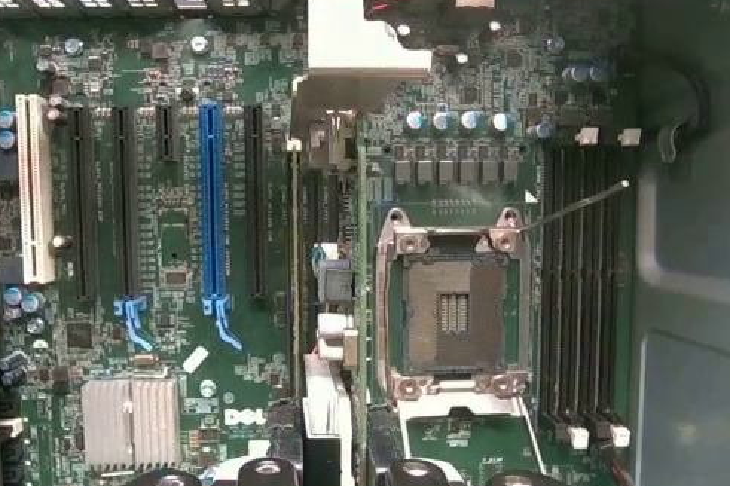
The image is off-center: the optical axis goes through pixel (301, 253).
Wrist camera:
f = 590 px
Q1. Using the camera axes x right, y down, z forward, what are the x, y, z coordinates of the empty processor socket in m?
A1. (0.074, 0.025, 0.286)

